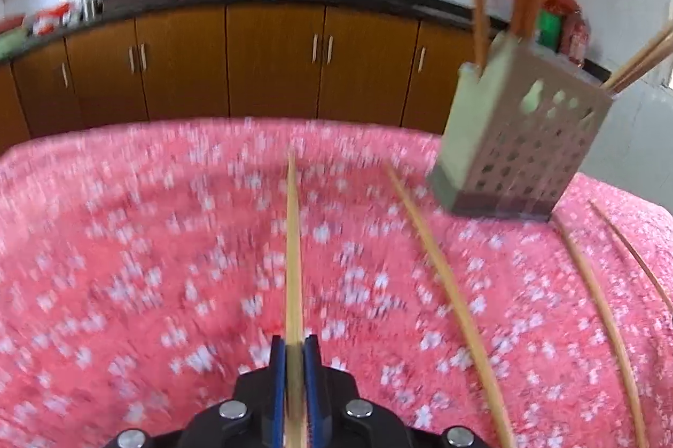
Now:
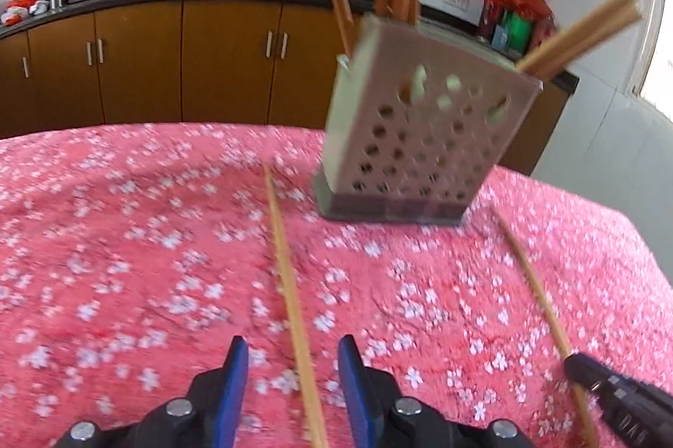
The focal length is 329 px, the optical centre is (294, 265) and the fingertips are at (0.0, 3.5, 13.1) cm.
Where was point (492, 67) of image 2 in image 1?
[585, 84]
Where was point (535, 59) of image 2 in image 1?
[615, 79]
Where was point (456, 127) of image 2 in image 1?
[557, 134]
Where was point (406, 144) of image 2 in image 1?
[522, 149]
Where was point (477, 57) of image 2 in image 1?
[575, 75]
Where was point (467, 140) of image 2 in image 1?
[563, 145]
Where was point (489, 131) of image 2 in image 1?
[578, 137]
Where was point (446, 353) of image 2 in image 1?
[566, 328]
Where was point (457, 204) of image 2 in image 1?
[549, 201]
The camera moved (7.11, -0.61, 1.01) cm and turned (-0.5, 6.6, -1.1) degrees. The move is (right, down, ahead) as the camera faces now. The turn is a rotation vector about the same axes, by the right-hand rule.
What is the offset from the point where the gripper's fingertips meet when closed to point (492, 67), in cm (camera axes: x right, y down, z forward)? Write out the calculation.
In image 1: (585, 84)
Lens distortion: too large to triangulate
Estimated depth ≈ 14.1 cm
Right of the camera ≈ 11.7 cm
Down from the camera ≈ -11.7 cm
Offset = (right, down, depth) − fingertips = (11.7, -11.7, 14.1) − (0.0, 3.5, 13.1) = (11.7, -15.2, 1.0) cm
Would closing now pinch that exact spot? no
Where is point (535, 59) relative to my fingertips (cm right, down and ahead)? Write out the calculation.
In image 1: (615, 79)
Lens distortion: too large to triangulate
Estimated depth ≈ 13.1 cm
Right of the camera ≈ 15.0 cm
Down from the camera ≈ -12.9 cm
Offset = (right, down, depth) − fingertips = (15.0, -12.9, 13.1) − (0.0, 3.5, 13.1) = (15.0, -16.4, 0.0) cm
Would closing now pinch that exact spot? no
